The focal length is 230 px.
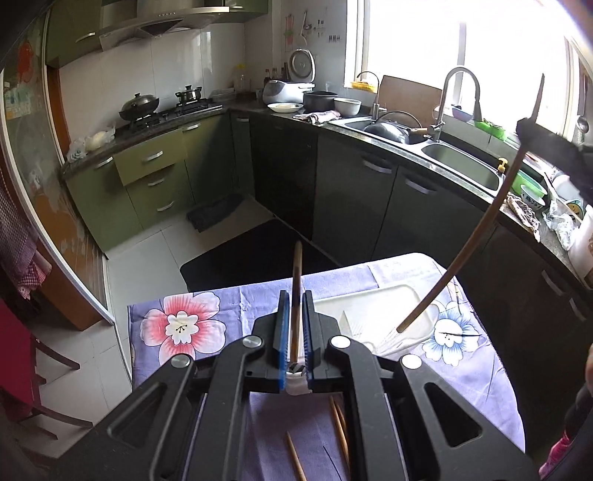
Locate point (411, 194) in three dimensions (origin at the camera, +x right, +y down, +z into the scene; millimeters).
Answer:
(413, -169, 717)

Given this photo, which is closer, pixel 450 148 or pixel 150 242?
pixel 450 148

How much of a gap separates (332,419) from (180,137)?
5.058ft

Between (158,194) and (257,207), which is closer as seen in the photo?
(158,194)

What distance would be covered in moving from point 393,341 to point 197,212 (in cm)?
179.6

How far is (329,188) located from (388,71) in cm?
95.7

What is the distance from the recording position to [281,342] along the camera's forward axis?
0.271 ft

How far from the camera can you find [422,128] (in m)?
0.91

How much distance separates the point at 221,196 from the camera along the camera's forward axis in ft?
5.97

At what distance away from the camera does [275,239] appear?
59.64 inches

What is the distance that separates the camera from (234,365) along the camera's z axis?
6.7 cm

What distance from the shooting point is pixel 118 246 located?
1375 millimetres

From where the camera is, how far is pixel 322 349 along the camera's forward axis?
7.9 cm

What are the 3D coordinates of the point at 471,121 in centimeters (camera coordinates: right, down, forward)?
(91.3, -62.4, 77.6)

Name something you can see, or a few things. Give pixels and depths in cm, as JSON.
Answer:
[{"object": "white tray", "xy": [370, 307], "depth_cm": 19.7}, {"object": "black floor mat", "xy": [241, 259], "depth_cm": 140.1}, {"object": "purple floral cloth", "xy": [193, 326], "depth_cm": 33.5}, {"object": "double sink", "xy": [460, 162], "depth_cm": 81.8}, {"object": "brown chopstick", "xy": [296, 281], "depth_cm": 13.4}]

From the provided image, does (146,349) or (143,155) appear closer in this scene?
(146,349)

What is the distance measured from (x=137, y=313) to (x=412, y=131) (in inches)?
47.43

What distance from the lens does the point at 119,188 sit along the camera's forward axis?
3.802ft
